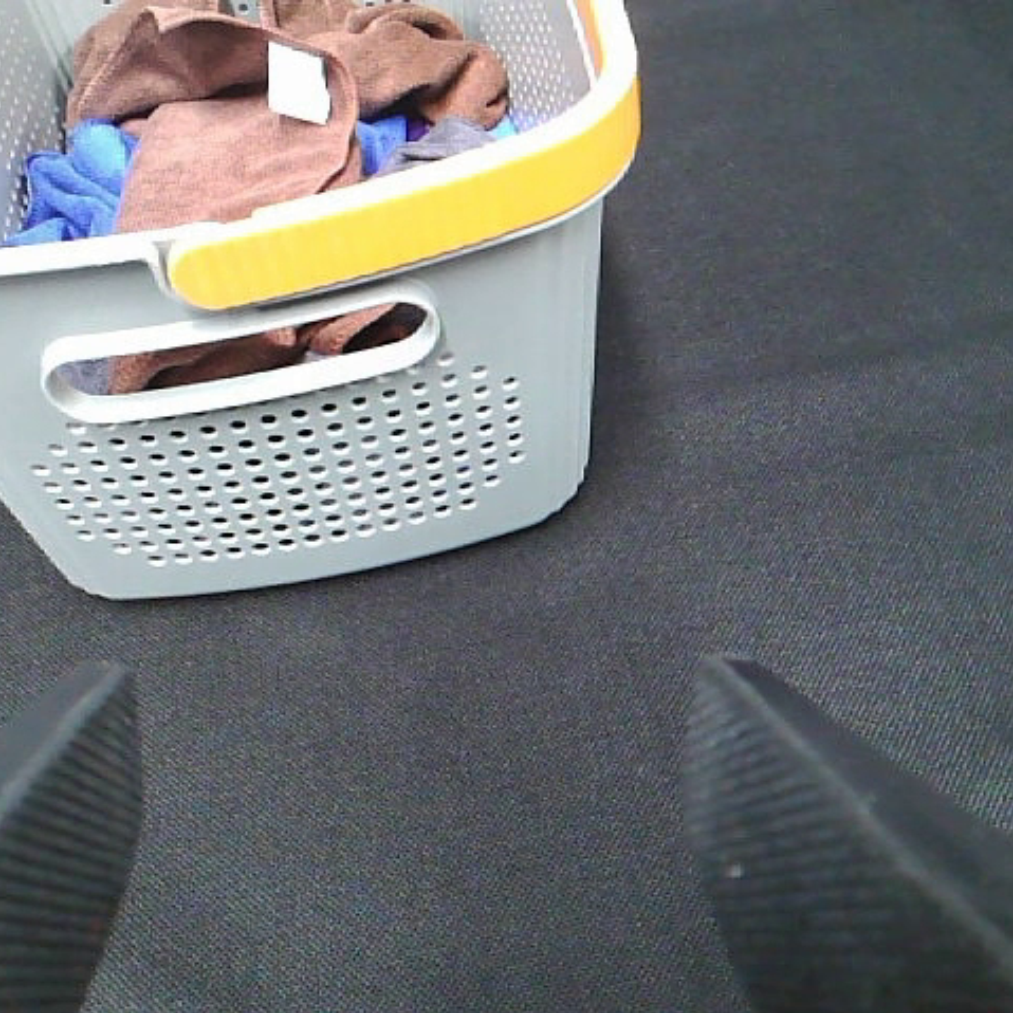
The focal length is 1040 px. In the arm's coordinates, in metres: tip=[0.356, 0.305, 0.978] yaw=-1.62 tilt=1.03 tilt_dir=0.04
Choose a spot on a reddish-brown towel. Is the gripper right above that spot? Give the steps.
Reddish-brown towel: pixel (246, 138)
Where the gripper would land: below the image
Gap right in the image ~ -0.090 m
Gap up in the image ~ 0.351 m
Image right, in the arm's axes = (cos(yaw), sin(yaw)) = (cos(-1.62), sin(-1.62)) = (-0.049, -0.999)
Image up, in the arm's axes = (-sin(yaw), cos(yaw)) = (0.999, -0.049)
Move = gap right * image right + gap up * image up = -0.090 * (-0.049, -0.999) + 0.351 * (0.999, -0.049) = (0.355, 0.073) m
Goal = tip + move = (0.356, 0.305) + (0.355, 0.073) = (0.711, 0.378) m
Length of the move = sqrt(0.355**2 + 0.073**2) = 0.362 m
Lined up (within 0.02 m)? 0.362 >= 0.02, so no
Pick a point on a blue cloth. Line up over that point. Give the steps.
Blue cloth: pixel (75, 185)
Where the gripper would land: below the image
Gap right in the image ~ -0.177 m
Gap up in the image ~ 0.354 m
Image right, in the arm's axes = (cos(yaw), sin(yaw)) = (cos(-1.62), sin(-1.62)) = (-0.049, -0.999)
Image up, in the arm's axes = (-sin(yaw), cos(yaw)) = (0.999, -0.049)
Move = gap right * image right + gap up * image up = -0.177 * (-0.049, -0.999) + 0.354 * (0.999, -0.049) = (0.362, 0.159) m
Goal = tip + move = (0.356, 0.305) + (0.362, 0.159) = (0.718, 0.464) m
Length of the move = sqrt(0.362**2 + 0.159**2) = 0.395 m
Lined up before moving (within 0.02 m)? 0.395 >= 0.02, so no
